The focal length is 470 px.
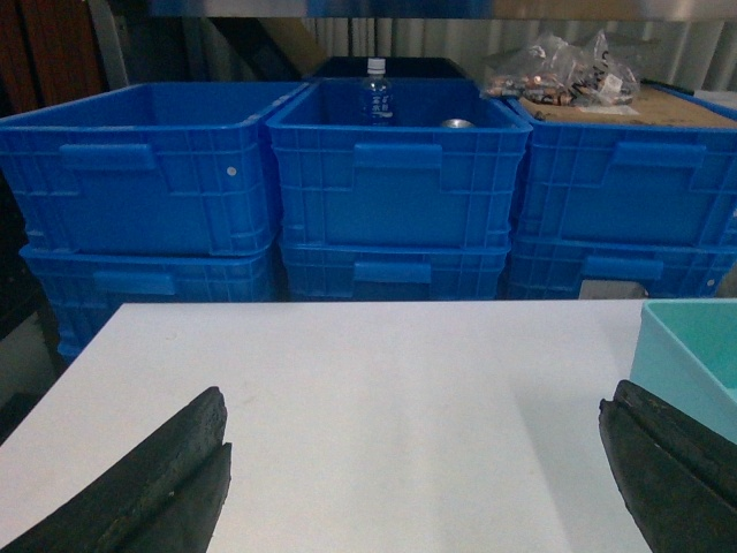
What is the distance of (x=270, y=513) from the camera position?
1.141ft

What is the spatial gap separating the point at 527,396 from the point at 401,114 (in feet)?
2.143

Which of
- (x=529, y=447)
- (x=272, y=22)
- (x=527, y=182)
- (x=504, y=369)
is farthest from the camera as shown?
(x=272, y=22)

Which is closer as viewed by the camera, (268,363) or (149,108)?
(268,363)

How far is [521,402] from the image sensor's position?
0.449 m

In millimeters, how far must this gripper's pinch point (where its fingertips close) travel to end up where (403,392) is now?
372

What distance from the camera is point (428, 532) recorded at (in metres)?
0.335

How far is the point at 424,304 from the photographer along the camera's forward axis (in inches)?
23.37

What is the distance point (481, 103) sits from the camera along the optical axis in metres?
0.793

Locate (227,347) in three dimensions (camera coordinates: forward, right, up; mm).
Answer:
(520, -169, -66)

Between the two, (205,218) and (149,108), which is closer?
(205,218)

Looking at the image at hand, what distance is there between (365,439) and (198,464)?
1.115 feet

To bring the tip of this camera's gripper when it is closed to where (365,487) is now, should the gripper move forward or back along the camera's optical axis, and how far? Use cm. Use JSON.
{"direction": "forward", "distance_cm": 26.7}

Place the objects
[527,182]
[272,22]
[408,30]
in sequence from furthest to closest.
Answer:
[408,30] → [272,22] → [527,182]

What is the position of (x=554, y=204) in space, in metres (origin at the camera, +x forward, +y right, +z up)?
(0.627, 0.236, 0.113)

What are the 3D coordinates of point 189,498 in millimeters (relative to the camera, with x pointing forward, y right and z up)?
(83, -34, -38)

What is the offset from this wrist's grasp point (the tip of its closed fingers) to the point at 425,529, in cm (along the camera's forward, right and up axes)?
(23.6, 2.5, -15.3)

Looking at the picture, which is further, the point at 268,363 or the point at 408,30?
the point at 408,30

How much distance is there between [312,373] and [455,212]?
27.3 centimetres

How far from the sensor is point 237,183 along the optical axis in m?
0.541

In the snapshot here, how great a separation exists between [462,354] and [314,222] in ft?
0.835

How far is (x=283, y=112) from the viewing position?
61.3 cm

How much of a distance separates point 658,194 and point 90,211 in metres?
0.717

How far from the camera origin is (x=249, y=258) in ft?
1.922

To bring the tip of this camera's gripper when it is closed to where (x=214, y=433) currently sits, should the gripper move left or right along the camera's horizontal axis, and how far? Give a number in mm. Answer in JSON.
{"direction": "left", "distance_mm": 42}

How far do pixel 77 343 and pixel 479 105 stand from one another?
74.4cm

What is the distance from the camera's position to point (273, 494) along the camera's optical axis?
36.2 centimetres
